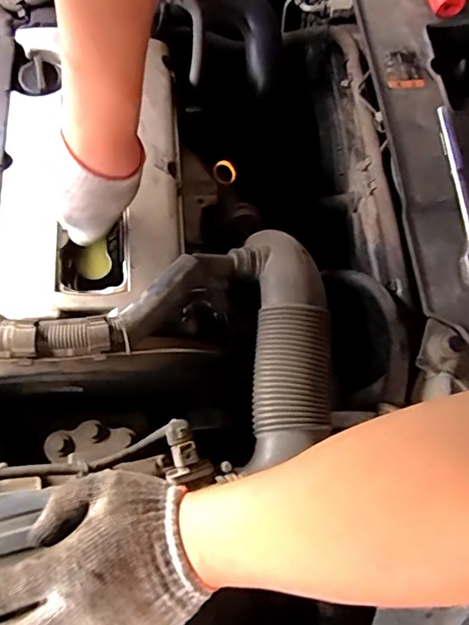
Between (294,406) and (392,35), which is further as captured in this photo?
(392,35)

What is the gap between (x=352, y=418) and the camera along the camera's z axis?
0.690m

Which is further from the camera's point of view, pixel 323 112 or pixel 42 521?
pixel 323 112

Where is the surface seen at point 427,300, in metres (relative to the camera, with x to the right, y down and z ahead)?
(0.200, -0.014, 0.539)

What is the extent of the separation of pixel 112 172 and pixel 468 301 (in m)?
0.387

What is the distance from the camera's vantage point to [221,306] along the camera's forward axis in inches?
21.10

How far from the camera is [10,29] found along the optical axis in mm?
624

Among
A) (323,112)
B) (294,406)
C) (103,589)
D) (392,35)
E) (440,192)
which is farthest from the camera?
(323,112)

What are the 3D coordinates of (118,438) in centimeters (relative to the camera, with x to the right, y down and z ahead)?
(-13.8, 14.8, 59.9)

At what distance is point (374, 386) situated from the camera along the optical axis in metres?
0.676

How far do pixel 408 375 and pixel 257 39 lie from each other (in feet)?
1.674

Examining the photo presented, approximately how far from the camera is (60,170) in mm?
549

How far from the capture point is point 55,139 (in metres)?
0.568

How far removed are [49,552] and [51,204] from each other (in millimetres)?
350

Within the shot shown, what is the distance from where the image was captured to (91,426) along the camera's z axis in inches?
23.53

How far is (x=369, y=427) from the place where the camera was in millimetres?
254

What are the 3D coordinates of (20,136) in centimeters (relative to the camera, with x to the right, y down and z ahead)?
(-25.2, -20.6, 56.8)

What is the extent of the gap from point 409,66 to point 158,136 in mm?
325

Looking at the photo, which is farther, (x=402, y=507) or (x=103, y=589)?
(x=103, y=589)

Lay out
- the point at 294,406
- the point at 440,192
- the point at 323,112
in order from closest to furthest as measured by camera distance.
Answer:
the point at 294,406, the point at 440,192, the point at 323,112

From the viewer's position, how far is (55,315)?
505 mm

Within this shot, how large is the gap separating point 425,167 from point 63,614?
0.553m

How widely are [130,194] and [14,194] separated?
0.558 ft
